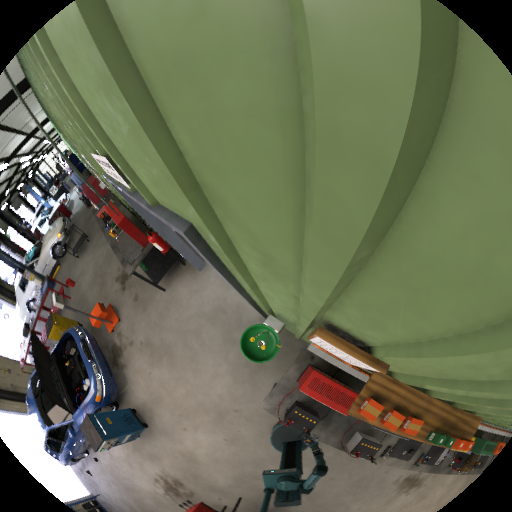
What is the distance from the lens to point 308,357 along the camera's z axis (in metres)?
1.430

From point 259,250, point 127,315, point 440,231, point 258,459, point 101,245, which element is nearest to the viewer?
point 440,231

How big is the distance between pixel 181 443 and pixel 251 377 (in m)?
1.777

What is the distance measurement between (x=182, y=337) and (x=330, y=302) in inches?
112.28

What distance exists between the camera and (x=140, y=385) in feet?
7.537

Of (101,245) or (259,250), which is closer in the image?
(259,250)

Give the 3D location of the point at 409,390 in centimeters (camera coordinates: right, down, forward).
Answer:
(78.3, 68.6, 55.6)

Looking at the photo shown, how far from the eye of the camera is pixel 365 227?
4.95 inches

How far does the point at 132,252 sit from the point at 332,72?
3.018m

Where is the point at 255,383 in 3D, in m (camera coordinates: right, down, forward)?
(-0.007, 1.708, 2.135)

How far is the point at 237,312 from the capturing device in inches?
104.40

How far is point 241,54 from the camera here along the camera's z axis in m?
0.080

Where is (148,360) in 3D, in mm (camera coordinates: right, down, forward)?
(-1823, 1772, 2502)

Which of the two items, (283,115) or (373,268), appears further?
(373,268)

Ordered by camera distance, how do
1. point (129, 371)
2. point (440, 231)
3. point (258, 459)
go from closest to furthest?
point (440, 231)
point (258, 459)
point (129, 371)

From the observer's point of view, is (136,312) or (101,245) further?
(101,245)

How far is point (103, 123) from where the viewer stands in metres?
0.327

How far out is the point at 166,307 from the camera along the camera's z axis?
2.899m

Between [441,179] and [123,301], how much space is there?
14.053ft

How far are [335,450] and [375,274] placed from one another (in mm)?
3029

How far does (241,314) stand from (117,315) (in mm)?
2681

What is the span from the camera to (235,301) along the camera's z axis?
2735 millimetres

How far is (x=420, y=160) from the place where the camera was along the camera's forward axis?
2.83 inches
